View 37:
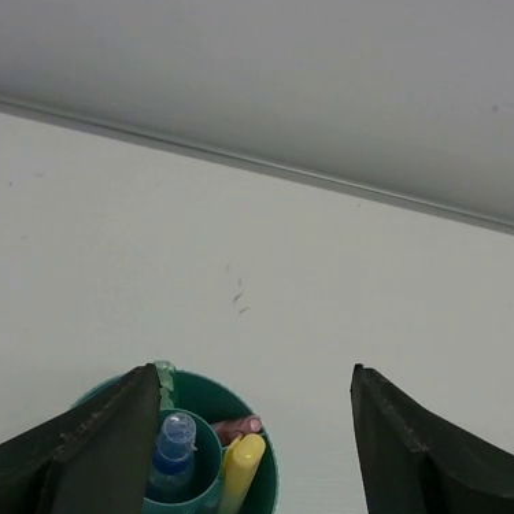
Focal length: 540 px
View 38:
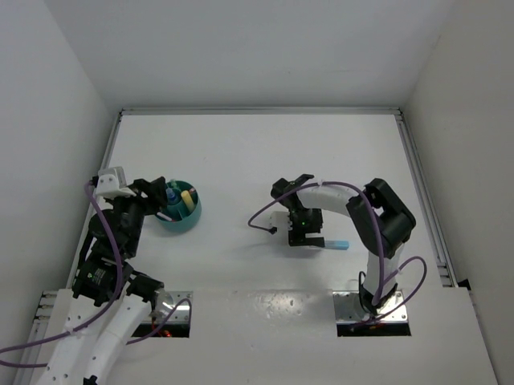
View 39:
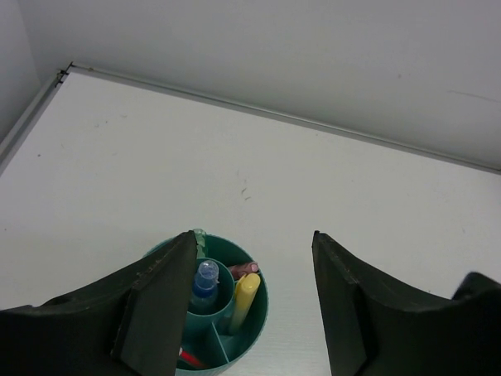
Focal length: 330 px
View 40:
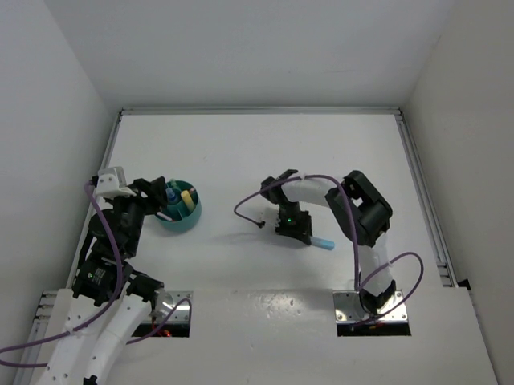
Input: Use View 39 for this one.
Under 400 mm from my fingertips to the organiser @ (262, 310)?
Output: Yes
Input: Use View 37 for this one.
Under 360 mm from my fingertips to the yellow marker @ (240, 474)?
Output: Yes
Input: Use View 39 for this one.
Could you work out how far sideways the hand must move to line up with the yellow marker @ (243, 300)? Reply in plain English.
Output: Compared with the fingertips, the yellow marker @ (243, 300) sits off to the side by 17 mm to the left.
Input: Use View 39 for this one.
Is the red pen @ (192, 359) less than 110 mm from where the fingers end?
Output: No
